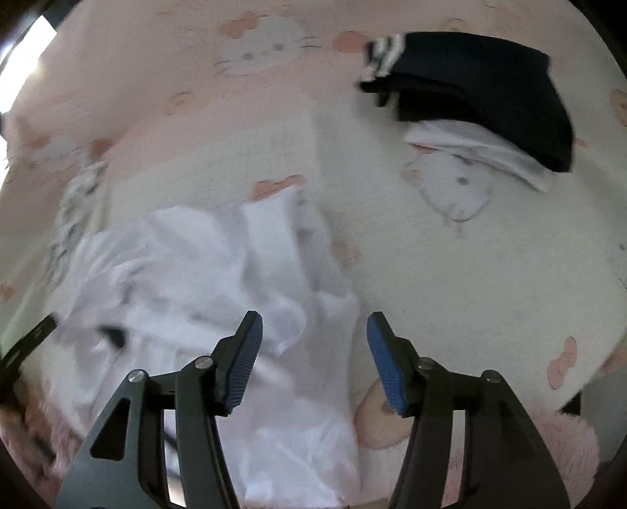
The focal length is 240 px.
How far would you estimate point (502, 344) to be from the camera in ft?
0.545

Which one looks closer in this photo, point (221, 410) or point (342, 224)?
point (221, 410)

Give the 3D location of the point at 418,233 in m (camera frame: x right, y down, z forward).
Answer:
(0.105, -0.027, 0.221)

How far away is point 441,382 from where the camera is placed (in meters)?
0.062

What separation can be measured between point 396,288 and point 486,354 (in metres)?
0.113

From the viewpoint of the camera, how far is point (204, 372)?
0.227ft

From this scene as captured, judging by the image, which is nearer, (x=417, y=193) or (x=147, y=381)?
(x=147, y=381)

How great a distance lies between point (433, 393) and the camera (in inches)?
2.29

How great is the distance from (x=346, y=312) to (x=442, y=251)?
0.114m

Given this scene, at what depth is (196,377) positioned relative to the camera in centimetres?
6.6

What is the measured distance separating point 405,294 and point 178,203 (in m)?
0.292

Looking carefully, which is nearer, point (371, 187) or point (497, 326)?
point (497, 326)

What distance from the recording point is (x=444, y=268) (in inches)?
8.05

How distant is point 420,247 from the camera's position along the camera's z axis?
216 millimetres

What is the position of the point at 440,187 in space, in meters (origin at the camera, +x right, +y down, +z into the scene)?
(0.145, -0.083, 0.235)

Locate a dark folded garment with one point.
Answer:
(482, 90)

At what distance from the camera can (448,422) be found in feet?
0.152

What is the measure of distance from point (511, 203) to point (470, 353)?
0.189 meters
